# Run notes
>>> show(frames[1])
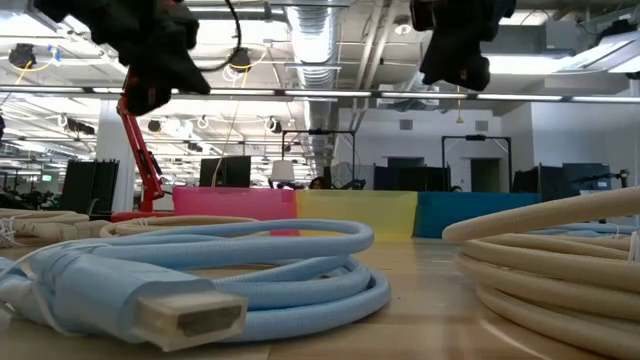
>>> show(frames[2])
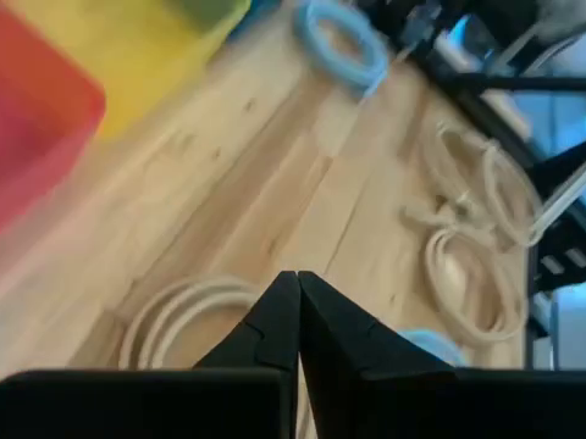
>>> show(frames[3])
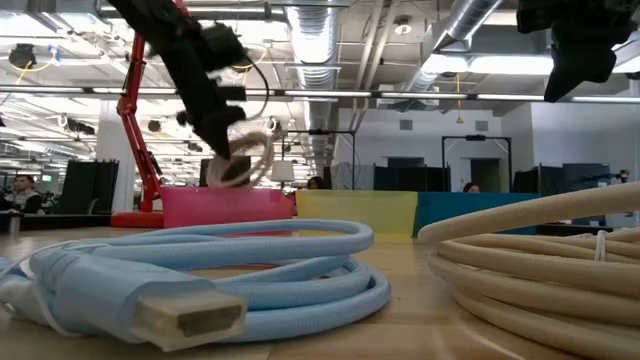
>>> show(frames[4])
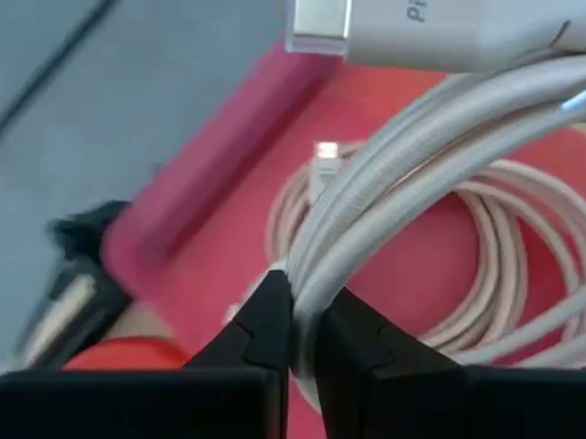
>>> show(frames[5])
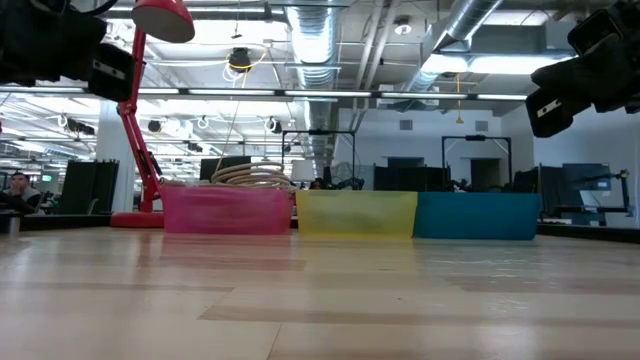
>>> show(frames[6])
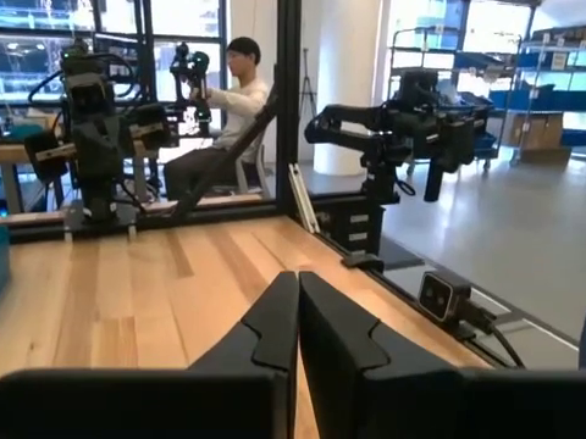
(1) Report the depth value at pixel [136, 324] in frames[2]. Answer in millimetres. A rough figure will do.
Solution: 247 mm.
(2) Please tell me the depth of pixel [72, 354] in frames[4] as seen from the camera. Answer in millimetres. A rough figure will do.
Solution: 238 mm.
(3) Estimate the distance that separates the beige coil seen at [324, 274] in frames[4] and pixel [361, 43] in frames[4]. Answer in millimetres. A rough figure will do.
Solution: 45 mm.
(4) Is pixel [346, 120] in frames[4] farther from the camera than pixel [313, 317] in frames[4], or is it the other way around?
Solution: Pixel [346, 120] in frames[4].
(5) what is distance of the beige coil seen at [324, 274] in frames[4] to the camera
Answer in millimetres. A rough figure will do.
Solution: 84 mm.
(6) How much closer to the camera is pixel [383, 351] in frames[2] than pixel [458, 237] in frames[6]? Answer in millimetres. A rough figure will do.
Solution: 3102 mm.
